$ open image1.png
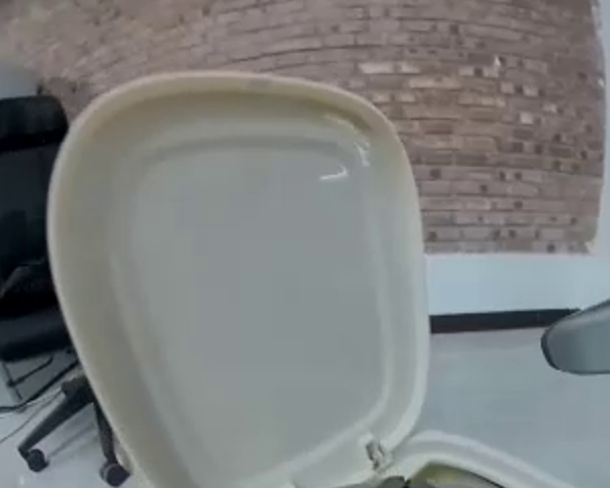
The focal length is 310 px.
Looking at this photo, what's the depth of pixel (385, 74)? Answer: 1147 mm
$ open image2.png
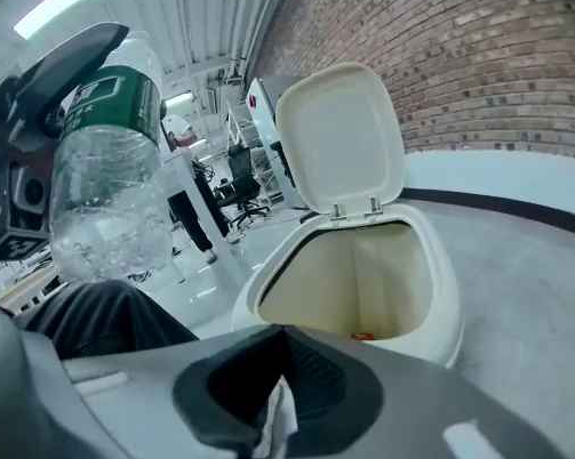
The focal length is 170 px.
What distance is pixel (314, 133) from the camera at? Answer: 276 mm
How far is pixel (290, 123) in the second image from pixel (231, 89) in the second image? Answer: 3959 mm
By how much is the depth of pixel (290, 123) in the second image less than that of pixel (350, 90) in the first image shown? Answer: 901 mm
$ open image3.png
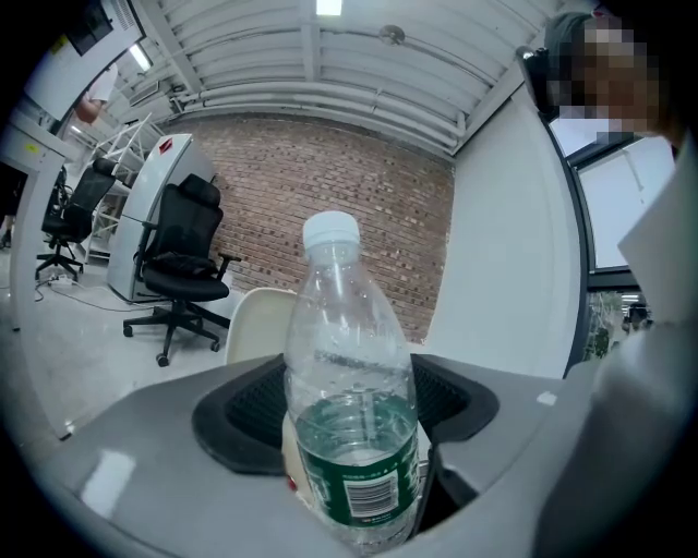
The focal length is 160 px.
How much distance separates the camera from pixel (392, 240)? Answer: 1495 mm
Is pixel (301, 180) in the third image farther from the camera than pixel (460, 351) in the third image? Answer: Yes
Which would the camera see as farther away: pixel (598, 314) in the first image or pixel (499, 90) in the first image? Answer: Pixel (499, 90) in the first image
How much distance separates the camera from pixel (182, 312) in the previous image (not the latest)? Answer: 942 mm
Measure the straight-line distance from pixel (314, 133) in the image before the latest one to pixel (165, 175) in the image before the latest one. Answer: 654 mm
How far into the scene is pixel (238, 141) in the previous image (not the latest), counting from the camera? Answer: 3116 mm
